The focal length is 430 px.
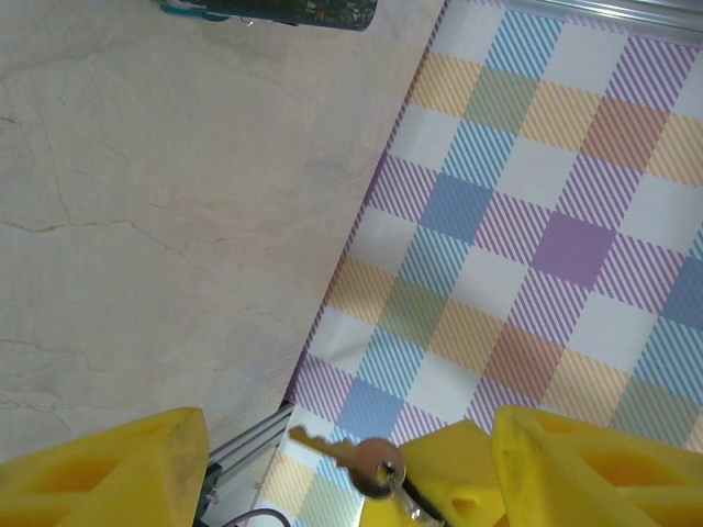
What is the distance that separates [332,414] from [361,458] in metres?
0.629

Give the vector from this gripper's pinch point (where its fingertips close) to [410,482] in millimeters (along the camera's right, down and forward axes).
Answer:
(15, 18, 11)

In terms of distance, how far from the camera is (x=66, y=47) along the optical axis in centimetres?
18.4

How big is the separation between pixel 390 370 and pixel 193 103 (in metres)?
0.523

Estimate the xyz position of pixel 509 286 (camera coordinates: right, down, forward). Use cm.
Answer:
(24.2, 3.1, 63.6)

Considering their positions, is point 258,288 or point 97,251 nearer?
point 97,251

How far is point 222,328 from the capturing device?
15.79 inches

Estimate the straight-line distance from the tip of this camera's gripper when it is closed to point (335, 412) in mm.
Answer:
646

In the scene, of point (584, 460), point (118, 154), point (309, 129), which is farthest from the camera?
point (309, 129)

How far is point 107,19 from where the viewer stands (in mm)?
195

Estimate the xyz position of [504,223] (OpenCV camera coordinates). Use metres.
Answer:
(0.238, -0.062, 0.641)

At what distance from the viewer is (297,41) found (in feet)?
1.088

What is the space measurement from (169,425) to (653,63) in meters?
0.754

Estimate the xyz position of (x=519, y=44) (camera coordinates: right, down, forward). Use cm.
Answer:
(26.2, -33.3, 64.5)

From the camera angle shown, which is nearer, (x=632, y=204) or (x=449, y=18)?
(x=632, y=204)

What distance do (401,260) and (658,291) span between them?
35.4cm

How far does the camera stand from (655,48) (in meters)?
0.592

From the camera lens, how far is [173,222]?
0.940 ft

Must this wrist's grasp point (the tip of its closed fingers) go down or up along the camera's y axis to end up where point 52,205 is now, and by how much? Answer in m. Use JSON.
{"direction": "up", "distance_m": 0.064}

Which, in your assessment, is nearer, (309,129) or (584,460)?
(584,460)

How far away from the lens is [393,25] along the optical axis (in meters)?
0.483

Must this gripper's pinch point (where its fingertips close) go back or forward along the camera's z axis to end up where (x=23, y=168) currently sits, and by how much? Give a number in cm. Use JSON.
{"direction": "forward", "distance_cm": 9.5}

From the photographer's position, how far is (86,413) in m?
0.282

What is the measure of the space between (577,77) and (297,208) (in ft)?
1.558

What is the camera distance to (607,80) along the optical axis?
608mm

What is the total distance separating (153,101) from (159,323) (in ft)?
0.517

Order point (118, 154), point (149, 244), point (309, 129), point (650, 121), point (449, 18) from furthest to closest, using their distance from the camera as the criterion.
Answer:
point (449, 18)
point (650, 121)
point (309, 129)
point (149, 244)
point (118, 154)
